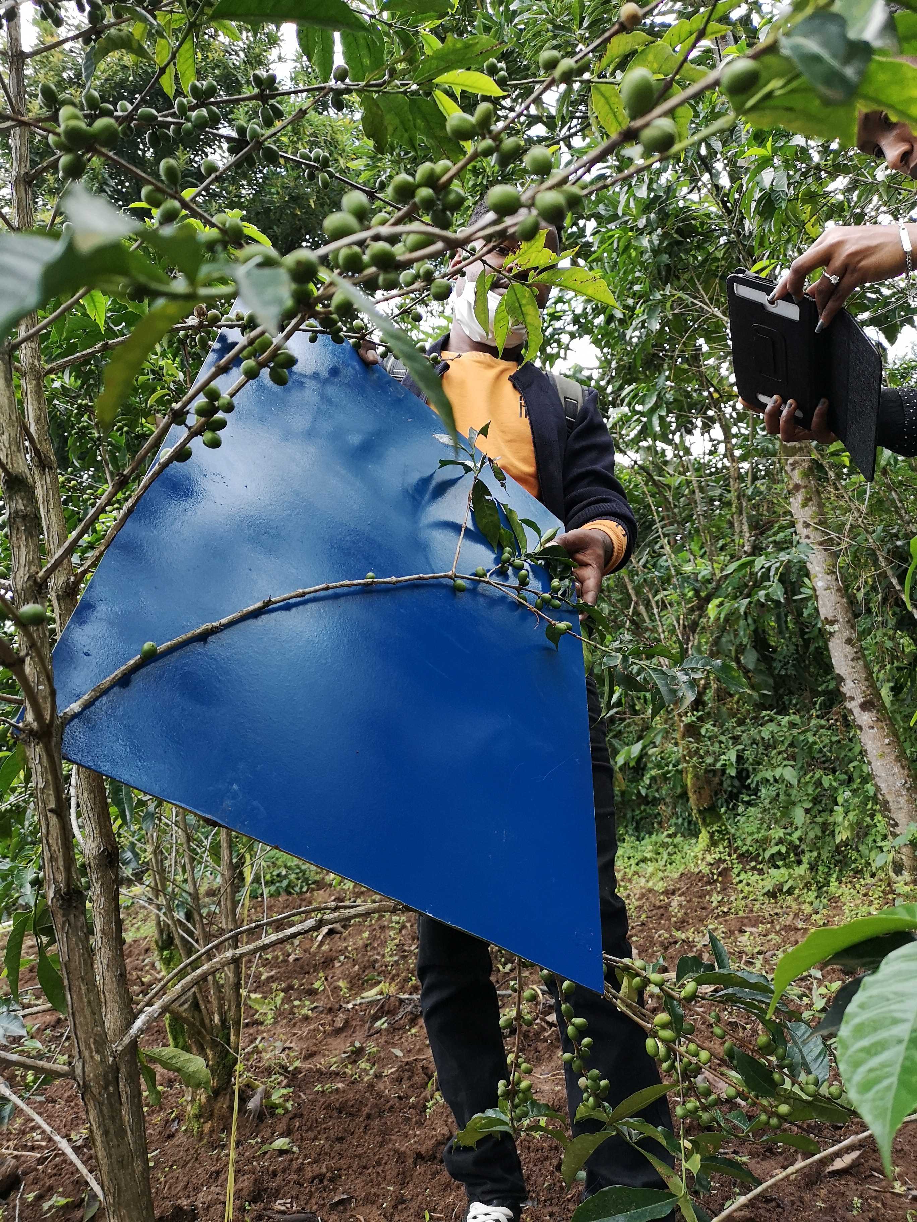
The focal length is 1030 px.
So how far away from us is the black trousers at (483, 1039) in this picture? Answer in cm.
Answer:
around 169.1 centimetres
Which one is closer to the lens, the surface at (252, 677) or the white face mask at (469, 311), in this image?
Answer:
the surface at (252, 677)
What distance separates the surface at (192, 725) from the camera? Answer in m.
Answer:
around 1.032 metres
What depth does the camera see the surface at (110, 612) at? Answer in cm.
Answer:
around 104.5 centimetres
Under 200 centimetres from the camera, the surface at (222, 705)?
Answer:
yes
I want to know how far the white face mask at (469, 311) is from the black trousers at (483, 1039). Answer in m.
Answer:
around 1.342 metres
